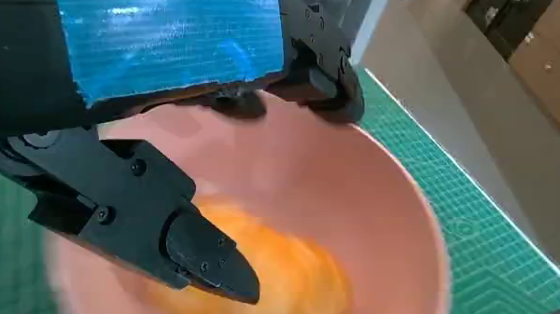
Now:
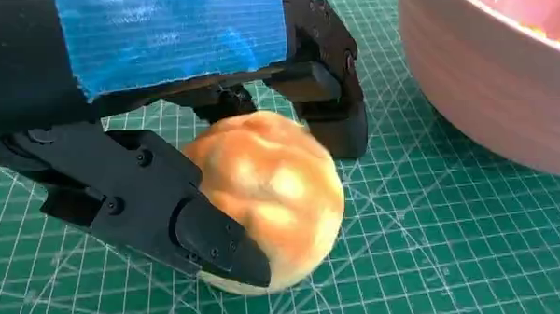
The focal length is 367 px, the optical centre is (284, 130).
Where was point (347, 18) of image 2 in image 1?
hidden
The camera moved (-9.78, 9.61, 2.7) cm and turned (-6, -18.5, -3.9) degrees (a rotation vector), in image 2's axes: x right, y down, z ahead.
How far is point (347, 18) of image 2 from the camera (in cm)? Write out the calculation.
Match in image 1: hidden, so can't triangulate
Depth ≈ 30.6 cm
